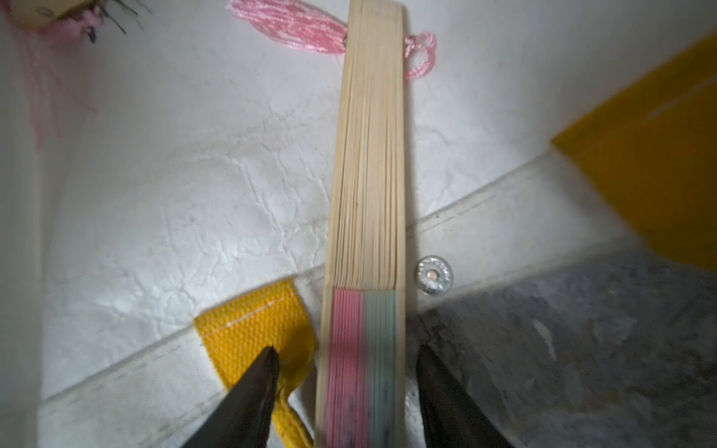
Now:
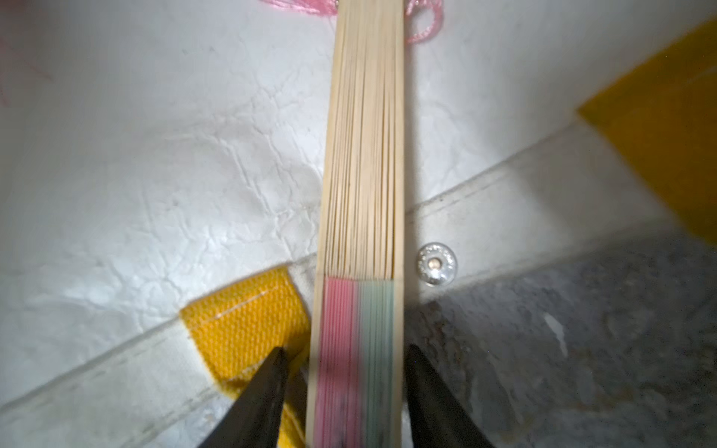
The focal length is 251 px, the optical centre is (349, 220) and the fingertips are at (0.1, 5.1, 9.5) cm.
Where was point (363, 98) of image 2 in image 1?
[369, 127]
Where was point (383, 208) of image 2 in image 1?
[387, 225]
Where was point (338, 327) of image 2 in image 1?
[346, 333]
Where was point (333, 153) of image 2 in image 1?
[342, 175]
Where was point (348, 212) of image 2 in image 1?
[356, 229]
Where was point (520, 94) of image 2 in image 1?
[505, 123]
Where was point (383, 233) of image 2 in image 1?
[387, 248]
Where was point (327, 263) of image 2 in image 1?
[337, 275]
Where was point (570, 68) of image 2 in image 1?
[547, 101]
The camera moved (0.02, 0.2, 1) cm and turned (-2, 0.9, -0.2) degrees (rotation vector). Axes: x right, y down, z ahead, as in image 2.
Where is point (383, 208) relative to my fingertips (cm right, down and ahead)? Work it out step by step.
Match in image 1: (387, 225)
Lens distortion: small
Corrected for the turn = (387, 225) rotated by (2, -0.9, 0.2) degrees = (383, 216)
Parallax in y = 216 - 208 = 8 px, too small to triangulate
Depth: about 8.4 cm
Right of the camera = (x - centre x) * depth / focal length = (383 - 349) * 8.4 / 251 = 1.1 cm
Down from the camera = (y - centre y) * depth / focal length = (208 - 220) * 8.4 / 251 = -0.4 cm
From the fingertips = (right, down, depth) - fingertips = (1.1, -0.4, 8.4) - (0.1, 5.1, 9.5) = (1.0, -5.5, -1.1) cm
Would the fingertips close on that exact spot? no
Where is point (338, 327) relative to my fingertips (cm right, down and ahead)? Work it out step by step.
Match in image 1: (346, 333)
Lens distortion: small
Corrected for the turn = (346, 333) rotated by (2, -0.9, 0.2) degrees = (342, 323)
Parallax in x = 342 - 338 = 4 px, too small to triangulate
Depth: about 7.9 cm
Right of the camera: about -0.4 cm
Down from the camera: about 3.1 cm
From the fingertips = (right, down, depth) - fingertips = (-0.4, 3.1, 7.9) - (0.1, 5.1, 9.5) = (-0.5, -2.0, -1.6) cm
Would the fingertips close on that exact spot? no
